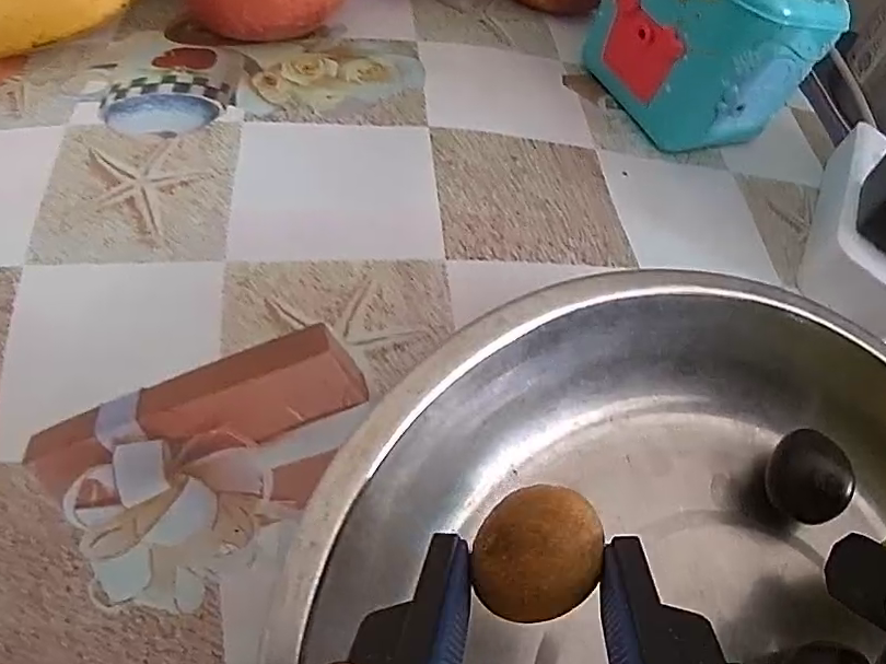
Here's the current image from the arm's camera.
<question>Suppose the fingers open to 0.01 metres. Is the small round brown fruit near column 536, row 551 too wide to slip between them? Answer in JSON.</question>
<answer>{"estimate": true}</answer>
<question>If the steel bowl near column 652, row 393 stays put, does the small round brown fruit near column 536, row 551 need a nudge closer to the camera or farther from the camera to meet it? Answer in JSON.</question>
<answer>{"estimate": "farther"}</answer>
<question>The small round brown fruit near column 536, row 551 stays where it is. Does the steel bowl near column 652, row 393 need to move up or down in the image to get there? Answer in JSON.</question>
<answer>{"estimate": "down"}</answer>
